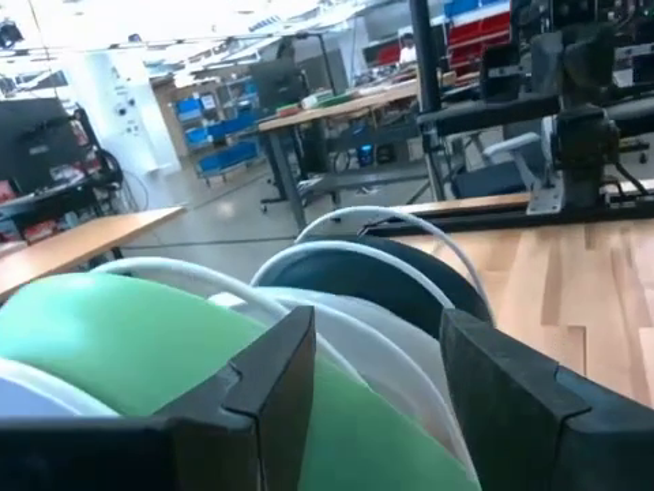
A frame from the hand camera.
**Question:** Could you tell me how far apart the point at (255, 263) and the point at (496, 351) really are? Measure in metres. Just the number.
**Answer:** 3.342

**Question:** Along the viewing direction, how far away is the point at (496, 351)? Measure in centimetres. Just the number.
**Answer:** 7.9

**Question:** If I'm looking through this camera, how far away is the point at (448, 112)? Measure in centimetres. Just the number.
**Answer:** 113.4

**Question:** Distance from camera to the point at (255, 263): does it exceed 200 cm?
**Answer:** yes

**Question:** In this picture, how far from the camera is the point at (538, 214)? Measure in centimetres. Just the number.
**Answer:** 67.7

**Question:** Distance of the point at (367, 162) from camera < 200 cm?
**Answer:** no

